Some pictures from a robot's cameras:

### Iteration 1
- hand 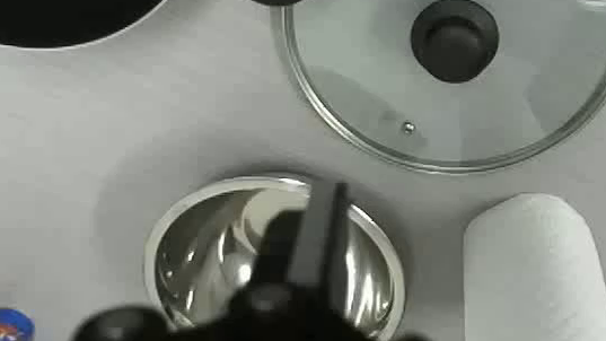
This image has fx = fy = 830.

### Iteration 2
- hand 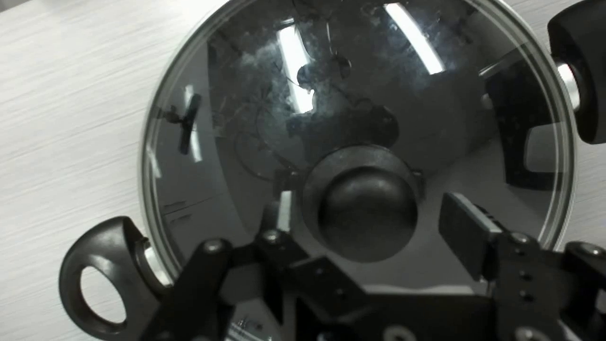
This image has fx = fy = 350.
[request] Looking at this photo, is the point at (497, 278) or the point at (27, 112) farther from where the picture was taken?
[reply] Measured from the camera, the farther of the point at (497, 278) and the point at (27, 112) is the point at (27, 112).
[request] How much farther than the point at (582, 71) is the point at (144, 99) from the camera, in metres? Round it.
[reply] The range offset of the point at (144, 99) beyond the point at (582, 71) is 0.11 m.
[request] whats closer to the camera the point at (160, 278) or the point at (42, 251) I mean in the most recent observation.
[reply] Between the point at (160, 278) and the point at (42, 251), the lens is nearest to the point at (160, 278).
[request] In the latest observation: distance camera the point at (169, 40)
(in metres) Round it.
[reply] By my estimate, the point at (169, 40) is 0.29 m from the camera.
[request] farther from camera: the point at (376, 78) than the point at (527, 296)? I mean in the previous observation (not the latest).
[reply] Yes.
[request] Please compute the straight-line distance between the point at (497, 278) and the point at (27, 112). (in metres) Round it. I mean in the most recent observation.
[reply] The straight-line distance between the point at (497, 278) and the point at (27, 112) is 0.37 m.
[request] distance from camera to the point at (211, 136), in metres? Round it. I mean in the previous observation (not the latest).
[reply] Seen from the camera, the point at (211, 136) lies at a depth of 0.67 m.
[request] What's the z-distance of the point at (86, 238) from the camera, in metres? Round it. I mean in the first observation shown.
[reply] Along the camera's viewing axis, the point at (86, 238) is 0.75 m out.
